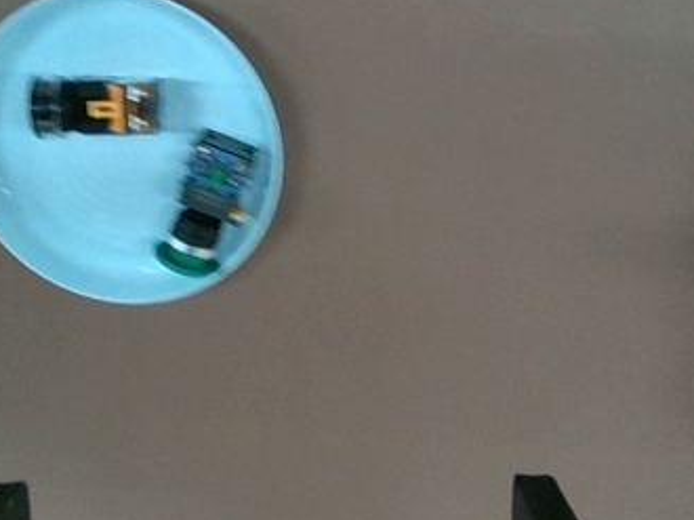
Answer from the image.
TCP to the plate seen at (x=49, y=232) along tool axis: 32.8 centimeters
TCP to the switch seen at (x=97, y=108) along tool axis: 27.2 centimeters
wrist cam up-down from the gripper's centerline to the plate seen at (x=49, y=232): Up 0.5 centimeters
left or right from the gripper to the plate seen at (x=49, y=232): Left
